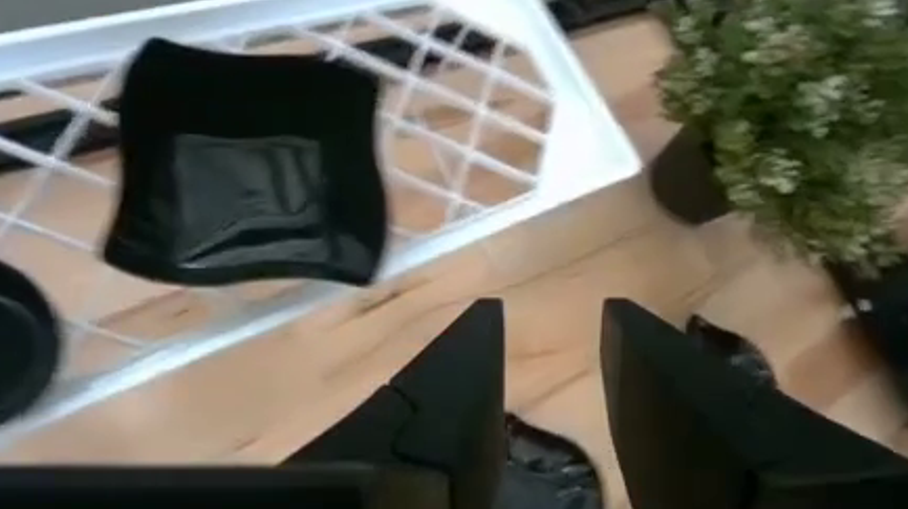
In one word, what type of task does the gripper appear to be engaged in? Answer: Tidying
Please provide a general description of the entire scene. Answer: A dark two-fingered gripper is positioned above a light brown surface with a wood-like grain. A white lattice rack on the left holds a glossy black square dish and a dark round object, while a leafy green plant in a dark pot stands at the upper right. Other shiny black items are partly hidden behind the gripper.
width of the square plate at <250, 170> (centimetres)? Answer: ~9.0 cm.
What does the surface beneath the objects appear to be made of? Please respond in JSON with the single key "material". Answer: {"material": "wood"}
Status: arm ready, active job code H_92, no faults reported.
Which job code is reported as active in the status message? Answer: Job code H_92
